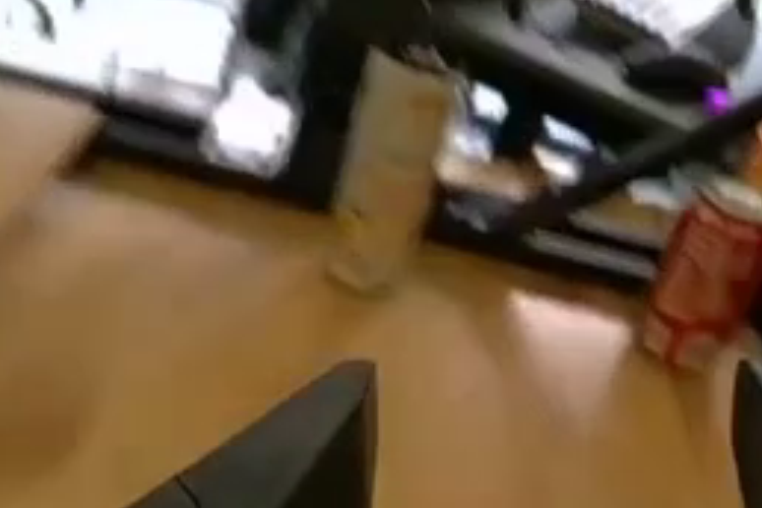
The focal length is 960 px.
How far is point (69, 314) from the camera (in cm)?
51.3
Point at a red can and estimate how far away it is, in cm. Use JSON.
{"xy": [728, 234], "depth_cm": 58.7}
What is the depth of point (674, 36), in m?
1.043
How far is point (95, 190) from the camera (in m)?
0.627
